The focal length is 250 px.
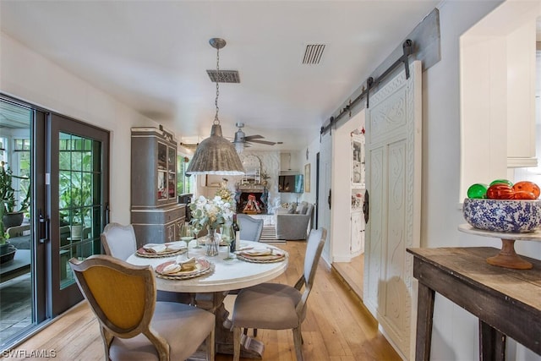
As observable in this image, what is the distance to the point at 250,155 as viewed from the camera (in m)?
9.52

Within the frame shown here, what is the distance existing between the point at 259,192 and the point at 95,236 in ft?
22.0

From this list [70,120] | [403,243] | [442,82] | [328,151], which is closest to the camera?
[442,82]

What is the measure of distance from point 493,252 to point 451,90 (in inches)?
35.3

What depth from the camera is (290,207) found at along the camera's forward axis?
267 inches

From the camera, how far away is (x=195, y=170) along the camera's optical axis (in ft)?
6.39

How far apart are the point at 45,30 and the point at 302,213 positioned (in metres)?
5.31

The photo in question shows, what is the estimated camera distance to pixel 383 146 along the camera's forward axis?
2.17 metres

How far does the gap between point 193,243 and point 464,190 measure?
85.9 inches

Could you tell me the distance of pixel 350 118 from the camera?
10.4 feet

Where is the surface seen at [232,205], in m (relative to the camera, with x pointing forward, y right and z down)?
(2.20, -0.33, 0.22)

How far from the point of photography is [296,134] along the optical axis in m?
5.96

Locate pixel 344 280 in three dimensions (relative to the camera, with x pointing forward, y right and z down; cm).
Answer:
(340, 99, 134)

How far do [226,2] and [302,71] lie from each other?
113 centimetres

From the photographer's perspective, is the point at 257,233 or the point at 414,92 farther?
the point at 257,233

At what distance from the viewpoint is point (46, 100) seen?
227 cm

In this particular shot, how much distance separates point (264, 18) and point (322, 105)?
2.09m

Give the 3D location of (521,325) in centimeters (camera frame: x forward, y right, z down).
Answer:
(68, 68, 39)

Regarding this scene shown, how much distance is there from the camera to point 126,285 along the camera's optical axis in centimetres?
120

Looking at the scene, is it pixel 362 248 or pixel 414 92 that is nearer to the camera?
pixel 414 92

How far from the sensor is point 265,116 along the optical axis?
13.9 feet

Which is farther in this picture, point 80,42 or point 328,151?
point 328,151

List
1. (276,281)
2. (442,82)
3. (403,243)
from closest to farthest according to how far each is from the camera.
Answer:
(442,82) < (403,243) < (276,281)
